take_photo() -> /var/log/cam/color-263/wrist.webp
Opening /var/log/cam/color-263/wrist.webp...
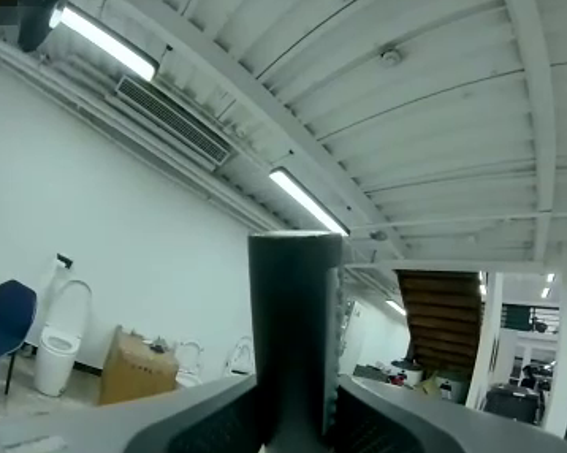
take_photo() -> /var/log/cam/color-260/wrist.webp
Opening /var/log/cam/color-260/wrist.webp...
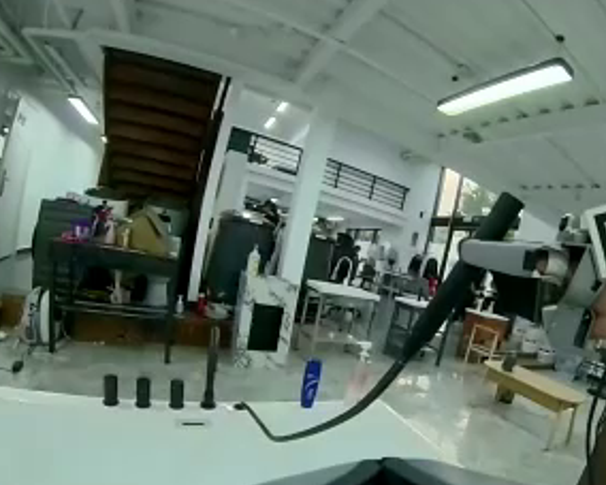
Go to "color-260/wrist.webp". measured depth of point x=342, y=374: 9.8 ft.
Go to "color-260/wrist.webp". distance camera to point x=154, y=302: 10.2 ft.
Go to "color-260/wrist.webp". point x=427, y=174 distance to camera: 20.1 ft.
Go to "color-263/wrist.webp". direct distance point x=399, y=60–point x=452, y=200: 4.7 ft.
